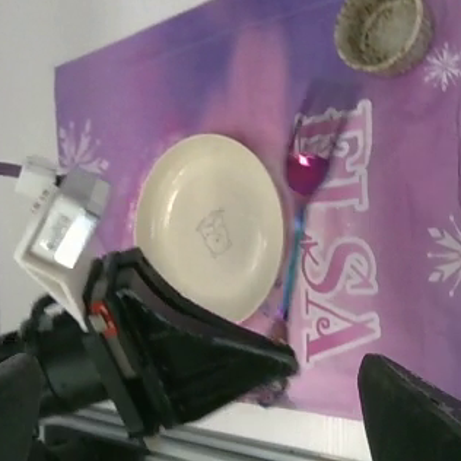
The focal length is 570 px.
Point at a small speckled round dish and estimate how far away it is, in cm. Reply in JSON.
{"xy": [382, 32], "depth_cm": 47.2}
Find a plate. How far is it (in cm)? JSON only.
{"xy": [207, 212], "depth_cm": 59.9}
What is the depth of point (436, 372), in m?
0.46
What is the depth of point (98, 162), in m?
0.72
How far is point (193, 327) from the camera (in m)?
0.33
